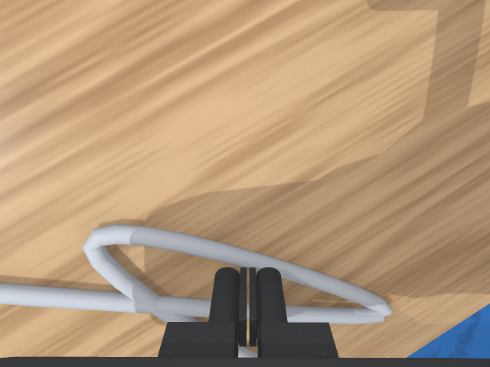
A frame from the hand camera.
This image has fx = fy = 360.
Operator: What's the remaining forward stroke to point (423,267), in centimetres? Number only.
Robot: 2.8
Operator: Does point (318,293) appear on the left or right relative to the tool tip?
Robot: right
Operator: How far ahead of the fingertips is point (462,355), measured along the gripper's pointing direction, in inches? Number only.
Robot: 1.4
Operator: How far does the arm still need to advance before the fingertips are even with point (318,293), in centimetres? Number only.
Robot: 1.5
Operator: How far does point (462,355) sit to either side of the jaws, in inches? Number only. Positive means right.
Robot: 4.6
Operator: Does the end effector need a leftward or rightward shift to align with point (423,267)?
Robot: right
